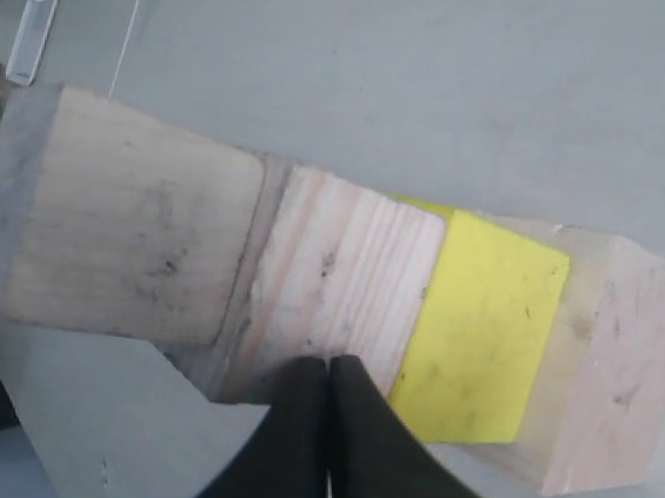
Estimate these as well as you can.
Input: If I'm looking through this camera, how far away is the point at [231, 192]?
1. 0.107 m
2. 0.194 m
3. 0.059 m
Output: 1
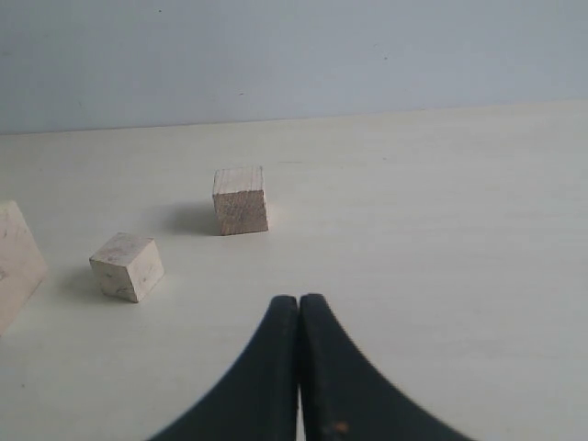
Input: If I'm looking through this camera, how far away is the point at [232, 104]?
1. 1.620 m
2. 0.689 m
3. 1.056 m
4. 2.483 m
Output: 2
